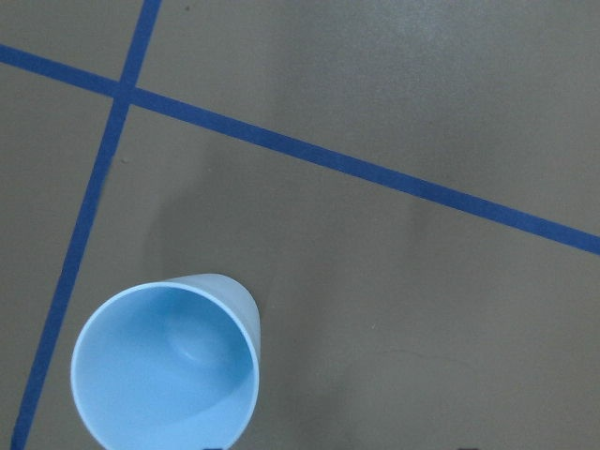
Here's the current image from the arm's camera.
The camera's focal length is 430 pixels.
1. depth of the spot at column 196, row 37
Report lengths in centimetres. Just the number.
24.7
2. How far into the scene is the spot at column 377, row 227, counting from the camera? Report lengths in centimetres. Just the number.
25.0
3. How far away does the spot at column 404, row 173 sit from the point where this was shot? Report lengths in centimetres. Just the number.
24.8
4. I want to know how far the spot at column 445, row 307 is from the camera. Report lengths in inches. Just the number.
9.9
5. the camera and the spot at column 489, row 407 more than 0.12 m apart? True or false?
True
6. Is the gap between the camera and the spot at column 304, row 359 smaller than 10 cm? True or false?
False
